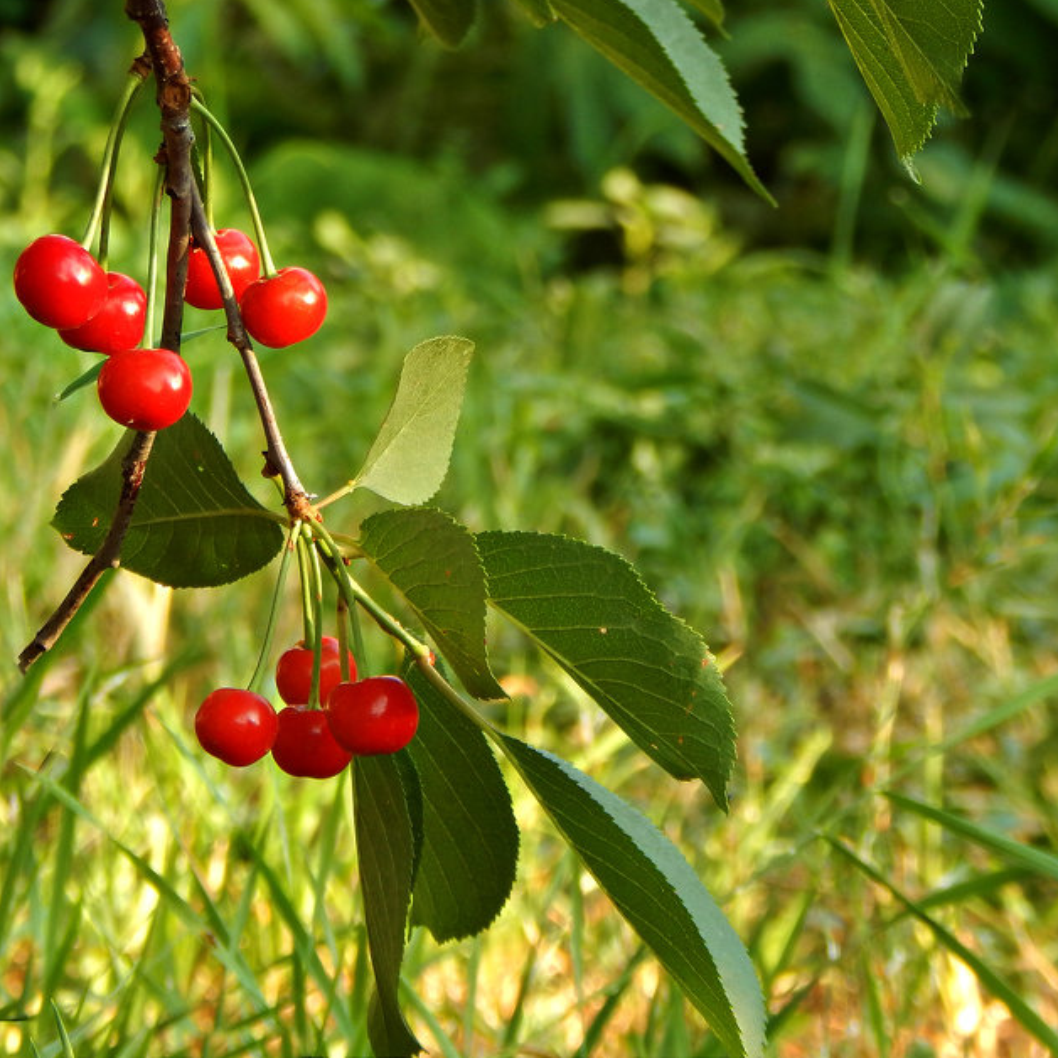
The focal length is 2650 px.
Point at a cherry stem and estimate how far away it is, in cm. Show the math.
Pixel: (243, 187)
Edges: (197, 98), (268, 273)
Apparent size = sqrt((268 - 197)**2 + (273 - 98)**2) = 189 px
Actual size ~ 3.8 cm
Distance from the camera = focal length * actual size / apparent size = 2650 * 3.8 / 189 = 53.3 cm
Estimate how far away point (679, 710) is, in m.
0.50
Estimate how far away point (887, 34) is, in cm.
49.4
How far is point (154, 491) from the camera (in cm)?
52.4
